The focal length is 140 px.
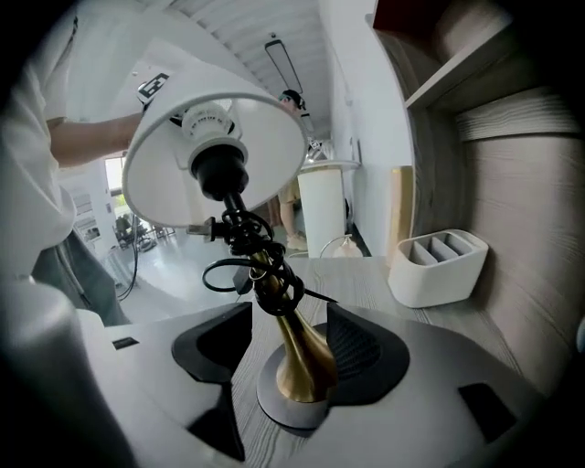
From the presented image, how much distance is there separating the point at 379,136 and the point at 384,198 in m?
0.34

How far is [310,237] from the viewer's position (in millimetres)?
1037

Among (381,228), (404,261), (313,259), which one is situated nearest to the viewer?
(404,261)

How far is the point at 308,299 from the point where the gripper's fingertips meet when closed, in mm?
174

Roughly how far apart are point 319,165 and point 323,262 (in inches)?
23.42

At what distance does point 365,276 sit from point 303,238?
3.839 ft

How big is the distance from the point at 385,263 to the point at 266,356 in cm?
32.2

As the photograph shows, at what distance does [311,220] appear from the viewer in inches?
38.04

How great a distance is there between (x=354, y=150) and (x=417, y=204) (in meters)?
1.08

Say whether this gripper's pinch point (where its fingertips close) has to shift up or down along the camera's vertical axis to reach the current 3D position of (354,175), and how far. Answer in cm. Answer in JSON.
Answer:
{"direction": "up", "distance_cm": 69.6}

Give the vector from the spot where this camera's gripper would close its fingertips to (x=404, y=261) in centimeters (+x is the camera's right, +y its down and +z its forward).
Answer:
(19.5, -0.3, 8.2)

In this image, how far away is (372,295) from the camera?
227 mm

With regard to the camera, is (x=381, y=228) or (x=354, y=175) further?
(x=354, y=175)

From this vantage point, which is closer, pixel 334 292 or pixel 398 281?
pixel 398 281

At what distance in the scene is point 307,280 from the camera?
307mm

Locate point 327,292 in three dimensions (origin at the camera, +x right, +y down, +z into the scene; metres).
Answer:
(0.074, 0.122, 0.262)

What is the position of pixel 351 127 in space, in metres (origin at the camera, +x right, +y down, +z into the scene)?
(0.608, -1.058, 1.135)

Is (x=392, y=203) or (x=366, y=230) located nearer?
(x=392, y=203)

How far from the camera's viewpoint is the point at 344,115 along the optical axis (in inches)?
52.57

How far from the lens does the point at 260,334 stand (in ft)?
0.64

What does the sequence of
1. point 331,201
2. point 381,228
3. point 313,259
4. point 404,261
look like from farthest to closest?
point 331,201 → point 381,228 → point 313,259 → point 404,261

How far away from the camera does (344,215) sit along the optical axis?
0.94 metres

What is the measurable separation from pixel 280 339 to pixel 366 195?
3.726ft

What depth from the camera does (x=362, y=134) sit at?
850mm

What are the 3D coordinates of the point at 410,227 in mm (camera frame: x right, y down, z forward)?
(238, -10, 225)

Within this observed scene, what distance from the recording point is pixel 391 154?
484 mm
